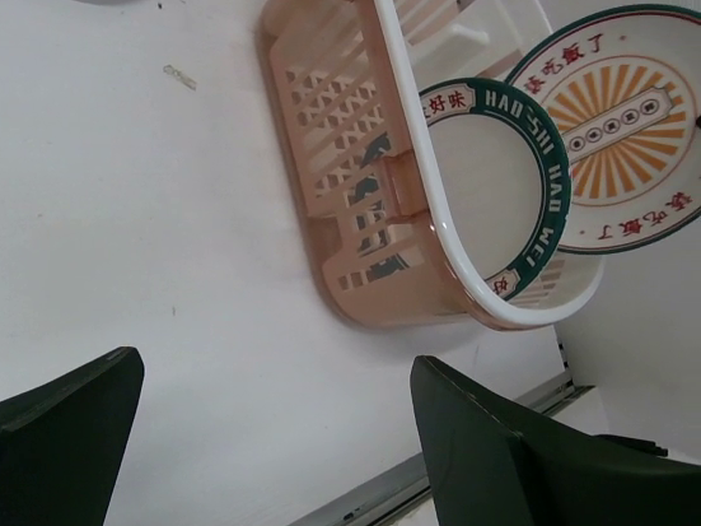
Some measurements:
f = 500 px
Query: Looking at the image, how far left or right of the fingertips is the plate located at [615, 77], in centimeters? Leave out the unit. Positive means left.
Result: -26.9
Query: How far in front of the tool tip does the plate located at [615, 77] sit along the approach axis, ignoring sideways offset, in centimeters? Leave out the unit.
Result: 32.5
